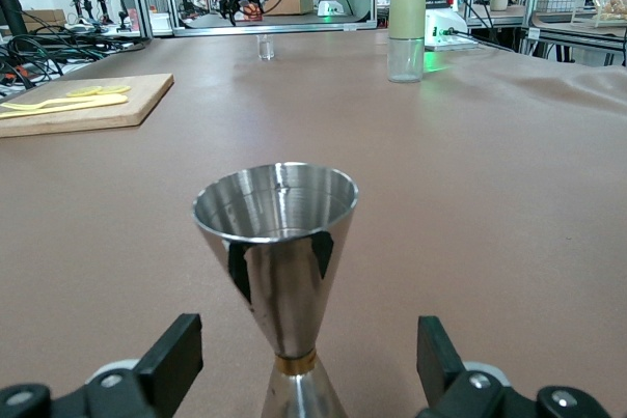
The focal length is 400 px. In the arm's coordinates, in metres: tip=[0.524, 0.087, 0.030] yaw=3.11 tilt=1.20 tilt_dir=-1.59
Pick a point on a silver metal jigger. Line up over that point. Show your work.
Silver metal jigger: at (278, 262)
Where the gripper would land: (310, 325)
Error right in the picture ~ -0.001 m
Error up in the picture ~ -0.040 m, after correcting for the viewing angle (in raw pixels, the point is above the landing spot)
Picture right, in the arm's axes = (cos(yaw), sin(yaw)) = (cos(3.11), sin(3.11)) = (-1.000, 0.032)
Picture up, in the arm's axes = (-sin(yaw), cos(yaw)) = (-0.032, -1.000)
Move = error right * picture right + error up * picture up = -0.001 * (-1.000, 0.032) + (-0.040) * (-0.032, -1.000) = (0.002, 0.040) m
Target = tip + move = (0.524, 0.087) + (0.002, 0.040) = (0.526, 0.127) m
Distance to move = sqrt(0.002**2 + 0.040**2) = 0.040 m
Lined up already (within 0.02 m)? 0.040 >= 0.02, so no
